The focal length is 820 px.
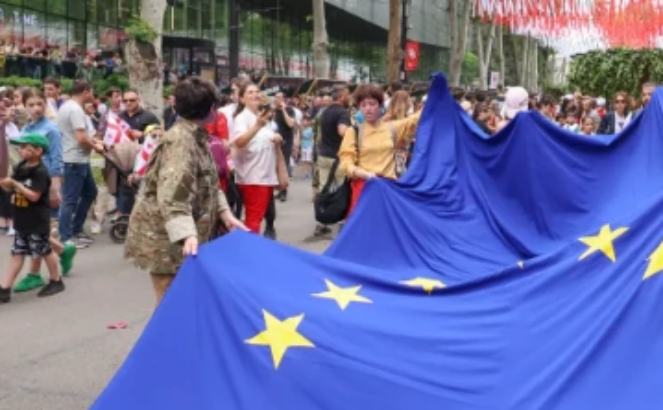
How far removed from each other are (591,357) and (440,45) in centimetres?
6390

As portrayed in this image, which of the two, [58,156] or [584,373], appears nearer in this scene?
[584,373]

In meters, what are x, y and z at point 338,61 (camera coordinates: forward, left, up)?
(55.02, -0.58, 9.60)

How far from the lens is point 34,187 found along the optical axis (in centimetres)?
761

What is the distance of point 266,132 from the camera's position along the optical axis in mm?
8542

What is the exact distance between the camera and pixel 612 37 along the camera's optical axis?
102ft

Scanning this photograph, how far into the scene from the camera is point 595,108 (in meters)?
23.1

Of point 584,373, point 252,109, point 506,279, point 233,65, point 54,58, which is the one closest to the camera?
point 584,373

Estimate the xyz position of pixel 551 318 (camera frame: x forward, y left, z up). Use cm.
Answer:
(373, -101, -53)

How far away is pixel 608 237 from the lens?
394 centimetres

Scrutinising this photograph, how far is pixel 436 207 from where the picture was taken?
746 cm

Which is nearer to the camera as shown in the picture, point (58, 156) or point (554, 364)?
point (554, 364)

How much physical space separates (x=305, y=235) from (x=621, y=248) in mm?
7472

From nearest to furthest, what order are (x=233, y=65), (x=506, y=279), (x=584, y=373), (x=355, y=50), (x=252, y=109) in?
(x=584, y=373) < (x=506, y=279) < (x=252, y=109) < (x=233, y=65) < (x=355, y=50)

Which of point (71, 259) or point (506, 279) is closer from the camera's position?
point (506, 279)

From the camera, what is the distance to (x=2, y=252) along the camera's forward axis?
1058 centimetres

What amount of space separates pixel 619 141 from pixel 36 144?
463 cm

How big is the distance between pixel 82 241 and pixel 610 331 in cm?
877

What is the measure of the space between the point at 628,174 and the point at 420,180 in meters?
2.25

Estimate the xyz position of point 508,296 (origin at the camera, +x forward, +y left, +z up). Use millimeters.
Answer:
(3973, -868, -448)

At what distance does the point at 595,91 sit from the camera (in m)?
28.0

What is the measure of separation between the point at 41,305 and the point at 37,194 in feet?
3.27

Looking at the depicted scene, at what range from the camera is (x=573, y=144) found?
23.4ft
